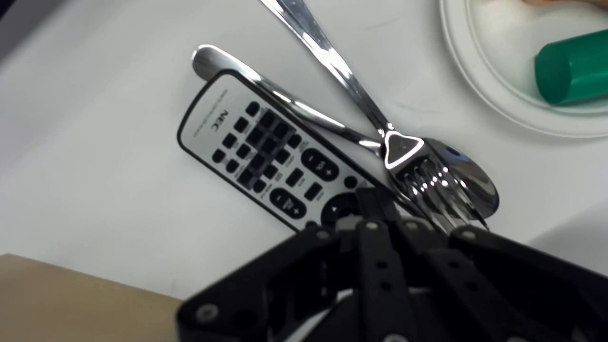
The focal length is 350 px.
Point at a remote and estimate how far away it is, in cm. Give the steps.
Position in the image: (245, 137)
Edges: (250, 197), (304, 123)
Apparent size = √((304 − 250)² + (197 − 123)²) = 92 px
True size ≈ 4.6 cm
Distance = focal length × true size ÷ apparent size = 350 × 4.6 ÷ 92 = 17.5 cm
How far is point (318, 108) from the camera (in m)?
0.190
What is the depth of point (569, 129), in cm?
17.6
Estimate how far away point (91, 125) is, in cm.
19.7
